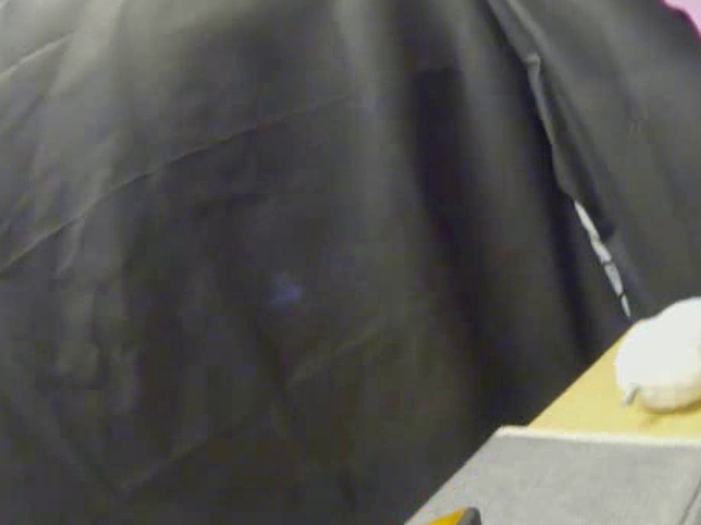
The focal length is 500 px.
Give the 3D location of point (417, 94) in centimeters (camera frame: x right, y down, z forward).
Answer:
(8.7, -32.7, 83.1)

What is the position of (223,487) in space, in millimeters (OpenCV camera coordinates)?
(-229, 349, 678)

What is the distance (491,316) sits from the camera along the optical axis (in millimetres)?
803

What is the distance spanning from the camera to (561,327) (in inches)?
31.42

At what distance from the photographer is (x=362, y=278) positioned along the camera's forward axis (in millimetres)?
769

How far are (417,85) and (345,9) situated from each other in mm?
231

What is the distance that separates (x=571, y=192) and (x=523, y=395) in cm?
43.0

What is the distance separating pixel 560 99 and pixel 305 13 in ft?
1.692

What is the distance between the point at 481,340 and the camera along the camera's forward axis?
2.582 feet

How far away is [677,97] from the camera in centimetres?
63.0

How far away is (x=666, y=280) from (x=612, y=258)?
0.379 feet

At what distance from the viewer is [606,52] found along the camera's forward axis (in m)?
0.715

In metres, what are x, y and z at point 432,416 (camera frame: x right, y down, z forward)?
(0.116, 0.270, 0.742)

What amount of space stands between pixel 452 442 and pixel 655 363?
15.32 inches

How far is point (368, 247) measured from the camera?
0.777 metres

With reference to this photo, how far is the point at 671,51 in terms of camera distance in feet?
1.994

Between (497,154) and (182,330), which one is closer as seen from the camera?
(182,330)

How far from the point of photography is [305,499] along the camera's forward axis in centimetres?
69.5

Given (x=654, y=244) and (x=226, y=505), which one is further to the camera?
(x=654, y=244)

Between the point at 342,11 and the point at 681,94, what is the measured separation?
2.021 feet
